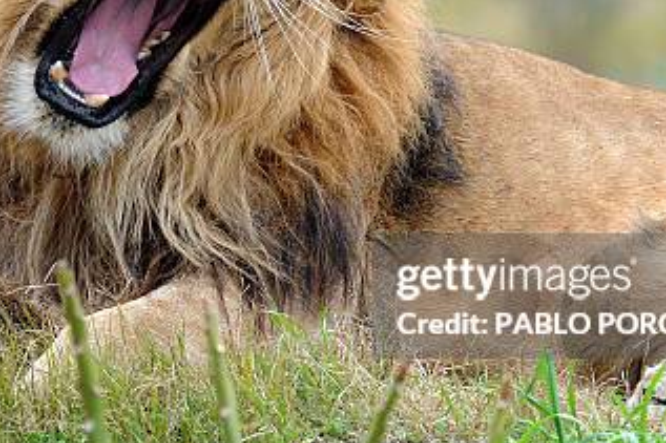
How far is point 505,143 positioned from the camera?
1030cm

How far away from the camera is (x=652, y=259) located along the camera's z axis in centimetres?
1037

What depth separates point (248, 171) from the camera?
913cm

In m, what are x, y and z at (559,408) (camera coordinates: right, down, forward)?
(0.43, 0.36, 8.06)

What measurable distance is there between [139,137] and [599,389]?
1.45 meters

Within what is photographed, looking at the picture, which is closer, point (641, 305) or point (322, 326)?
point (322, 326)

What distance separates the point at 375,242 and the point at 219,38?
2.71ft

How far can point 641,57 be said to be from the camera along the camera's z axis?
32189mm

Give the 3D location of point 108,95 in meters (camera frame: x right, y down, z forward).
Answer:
(-0.48, -0.27, 8.95)

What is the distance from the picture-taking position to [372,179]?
9.60 metres

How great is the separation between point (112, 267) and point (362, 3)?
87cm

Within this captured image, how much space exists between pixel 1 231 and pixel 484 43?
2.24m

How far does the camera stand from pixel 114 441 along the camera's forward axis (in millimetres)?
7708

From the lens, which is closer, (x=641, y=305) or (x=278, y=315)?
(x=278, y=315)

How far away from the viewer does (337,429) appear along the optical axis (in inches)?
313

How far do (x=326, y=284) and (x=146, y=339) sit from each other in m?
0.98

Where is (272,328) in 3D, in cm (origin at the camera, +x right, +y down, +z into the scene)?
(-13, 23, 894)

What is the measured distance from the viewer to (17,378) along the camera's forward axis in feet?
26.6

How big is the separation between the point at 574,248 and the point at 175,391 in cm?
254

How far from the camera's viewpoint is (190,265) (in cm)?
895

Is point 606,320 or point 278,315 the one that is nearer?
point 278,315
